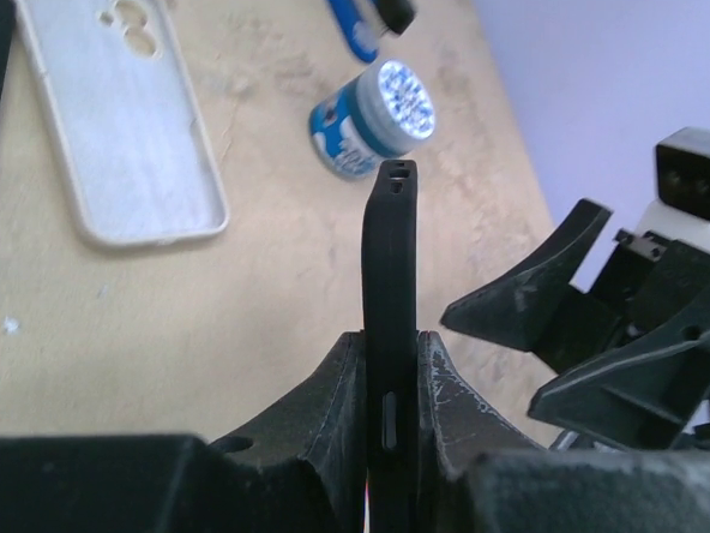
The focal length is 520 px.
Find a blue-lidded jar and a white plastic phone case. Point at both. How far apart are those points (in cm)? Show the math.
Blue-lidded jar: at (373, 121), depth: about 34.4 cm
White plastic phone case: at (132, 148), depth: about 26.1 cm
Difference across the image: about 12.1 cm
Depth difference = 34.4 - 26.1 = 8.3 cm
Straight-line distance = sqrt(difference across the image^2 + depth difference^2) = sqrt(12.1^2 + 8.3^2) = 14.7 cm
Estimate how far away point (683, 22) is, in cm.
62.5
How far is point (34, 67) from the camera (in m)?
0.23
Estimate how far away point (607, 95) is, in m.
0.68
